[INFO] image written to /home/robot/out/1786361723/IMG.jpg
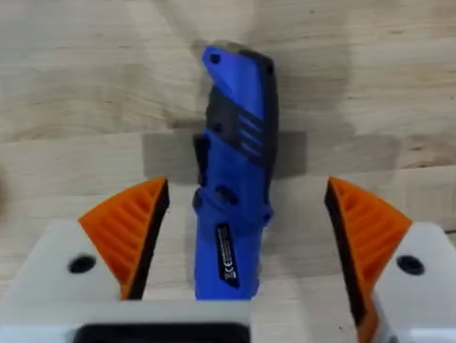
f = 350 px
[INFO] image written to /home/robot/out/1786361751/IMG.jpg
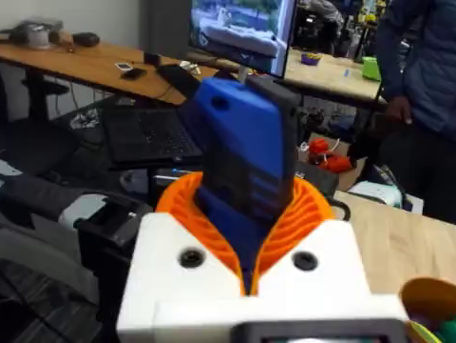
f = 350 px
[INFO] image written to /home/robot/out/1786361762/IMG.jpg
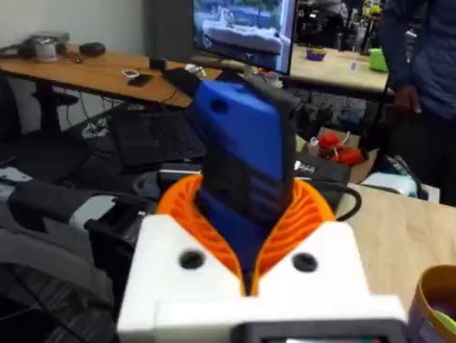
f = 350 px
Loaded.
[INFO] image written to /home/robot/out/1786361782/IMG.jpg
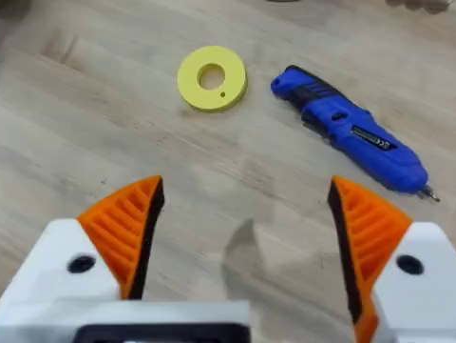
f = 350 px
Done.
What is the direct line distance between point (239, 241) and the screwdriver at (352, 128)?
My estimate is 17.9 cm.
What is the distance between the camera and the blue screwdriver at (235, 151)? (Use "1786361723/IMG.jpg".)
21.3 cm.
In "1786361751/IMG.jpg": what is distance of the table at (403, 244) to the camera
75.5 cm from the camera.
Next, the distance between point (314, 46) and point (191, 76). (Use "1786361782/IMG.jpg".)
~16.4 cm
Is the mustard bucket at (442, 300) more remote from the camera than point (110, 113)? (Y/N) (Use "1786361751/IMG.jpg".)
N.
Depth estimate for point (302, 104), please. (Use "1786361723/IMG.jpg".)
It's roughly 24.0 cm from the lens.
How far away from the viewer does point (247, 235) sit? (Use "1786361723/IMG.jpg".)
Looks like 23.3 cm.
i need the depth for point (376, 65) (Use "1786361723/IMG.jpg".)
Approximately 23.0 cm.
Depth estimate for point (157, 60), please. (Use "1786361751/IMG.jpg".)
204.8 cm, roughly.
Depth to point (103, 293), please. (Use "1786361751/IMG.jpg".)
I'd estimate 38.8 cm.
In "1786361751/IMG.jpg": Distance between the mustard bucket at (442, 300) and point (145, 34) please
Just about 398.6 cm.
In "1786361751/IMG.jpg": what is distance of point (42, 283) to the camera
Its depth is about 158.1 cm.
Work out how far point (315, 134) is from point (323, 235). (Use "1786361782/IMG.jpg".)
I get 12.1 cm.
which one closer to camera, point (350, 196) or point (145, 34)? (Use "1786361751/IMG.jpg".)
The nearer one is point (350, 196).
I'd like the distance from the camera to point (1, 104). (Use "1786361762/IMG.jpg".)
Its depth is about 186.1 cm.
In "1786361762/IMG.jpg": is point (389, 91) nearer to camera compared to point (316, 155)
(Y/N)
N.
